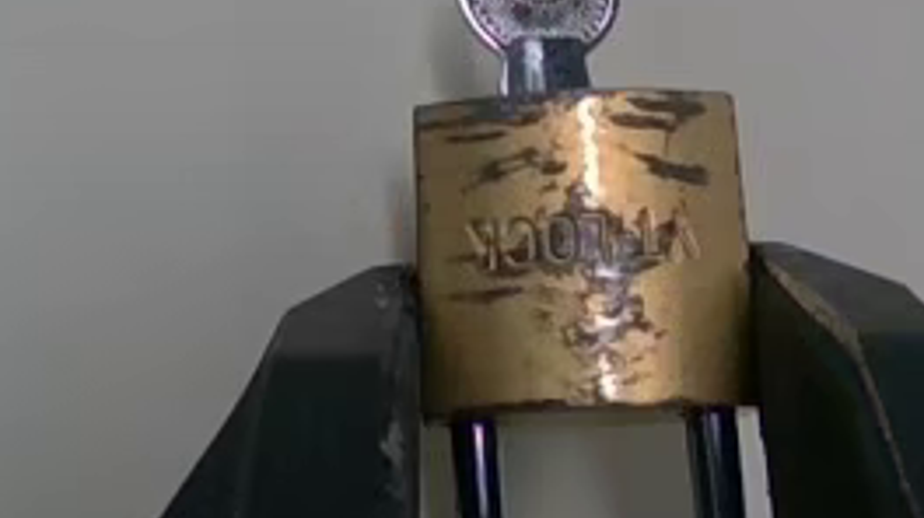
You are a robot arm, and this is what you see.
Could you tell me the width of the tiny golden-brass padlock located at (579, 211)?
2.3 cm
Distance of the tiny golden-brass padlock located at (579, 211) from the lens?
9.4 cm
